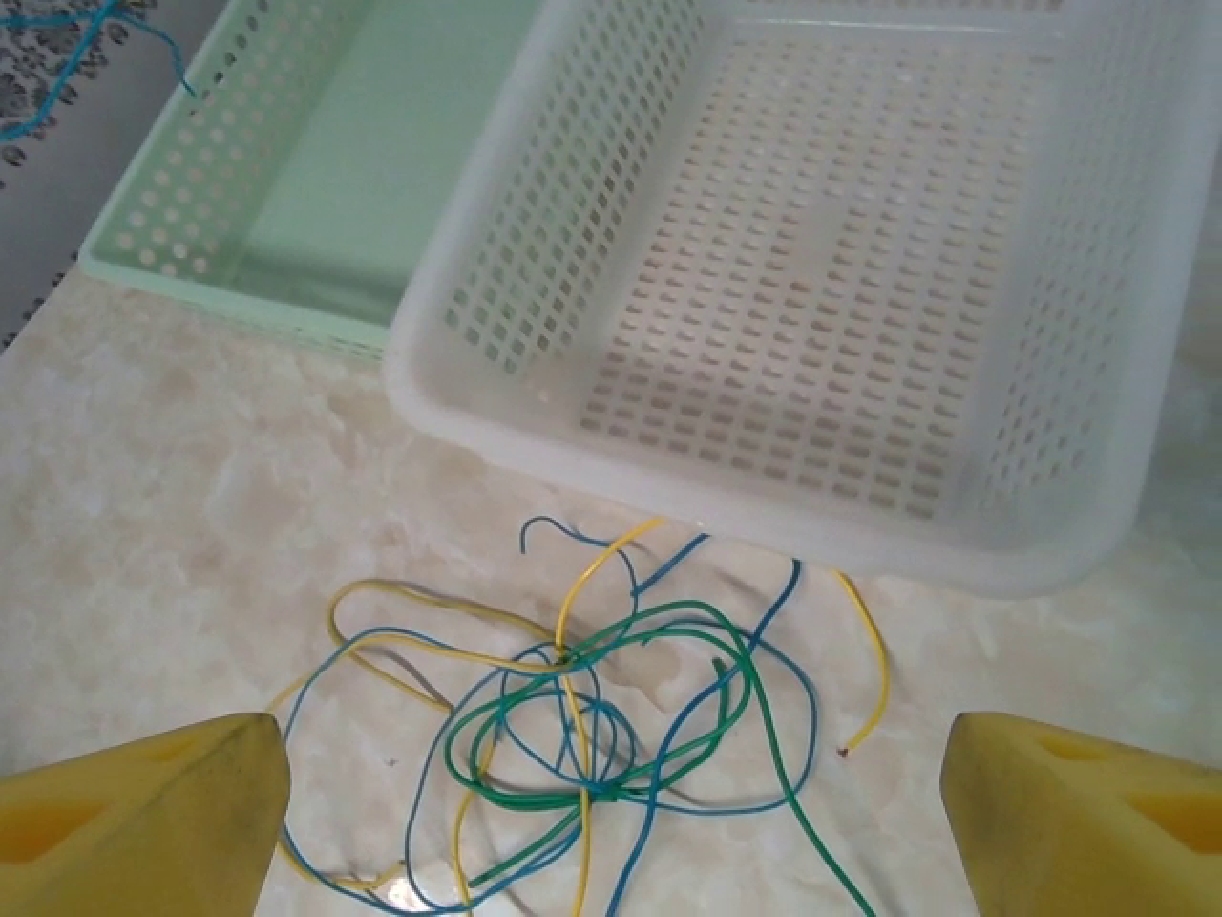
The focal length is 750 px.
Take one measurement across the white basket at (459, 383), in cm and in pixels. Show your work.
Real size ≈ 26.3 cm
Opposite edges: (466, 167), (1180, 317)
Size in the image = √((1180 − 466)² + (317 − 167)²) = 730 px
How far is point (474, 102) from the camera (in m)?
0.480
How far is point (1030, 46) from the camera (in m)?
0.376
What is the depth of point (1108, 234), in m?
0.267
